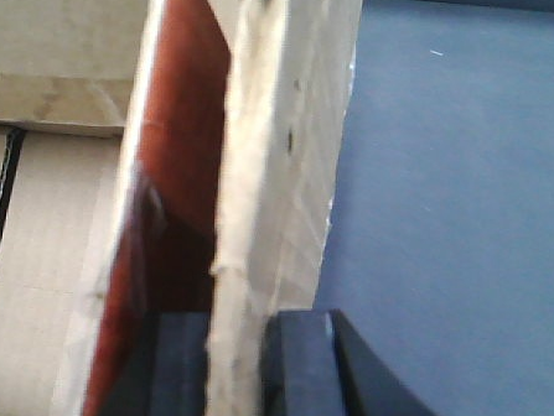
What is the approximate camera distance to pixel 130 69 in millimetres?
207

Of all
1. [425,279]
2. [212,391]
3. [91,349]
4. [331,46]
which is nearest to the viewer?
[212,391]

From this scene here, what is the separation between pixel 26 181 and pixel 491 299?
1.371ft

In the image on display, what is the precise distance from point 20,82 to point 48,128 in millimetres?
66

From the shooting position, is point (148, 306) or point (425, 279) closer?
point (148, 306)

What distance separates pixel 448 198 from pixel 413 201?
34 mm

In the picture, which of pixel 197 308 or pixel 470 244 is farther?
pixel 470 244

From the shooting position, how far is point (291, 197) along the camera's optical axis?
0.122m

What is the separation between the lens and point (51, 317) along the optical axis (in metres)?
0.276

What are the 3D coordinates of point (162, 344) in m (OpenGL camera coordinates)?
(-0.017, -0.021, -0.091)

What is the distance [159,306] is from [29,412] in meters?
0.174

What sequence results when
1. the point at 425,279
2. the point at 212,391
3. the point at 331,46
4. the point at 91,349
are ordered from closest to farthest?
the point at 212,391
the point at 91,349
the point at 331,46
the point at 425,279

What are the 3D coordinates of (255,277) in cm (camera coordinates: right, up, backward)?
(-0.3, -1.1, -9.2)

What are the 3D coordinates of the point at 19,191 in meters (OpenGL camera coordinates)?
(-0.127, 0.008, -0.293)

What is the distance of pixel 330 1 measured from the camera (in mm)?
133

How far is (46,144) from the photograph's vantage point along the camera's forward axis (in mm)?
297

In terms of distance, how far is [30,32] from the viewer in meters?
0.191

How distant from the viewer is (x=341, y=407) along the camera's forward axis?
0.269ft

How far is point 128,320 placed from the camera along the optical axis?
11.4cm

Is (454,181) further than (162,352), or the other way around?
(454,181)

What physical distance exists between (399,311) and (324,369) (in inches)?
18.93

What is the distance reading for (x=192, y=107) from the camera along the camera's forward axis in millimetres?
146

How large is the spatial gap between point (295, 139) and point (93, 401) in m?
0.058
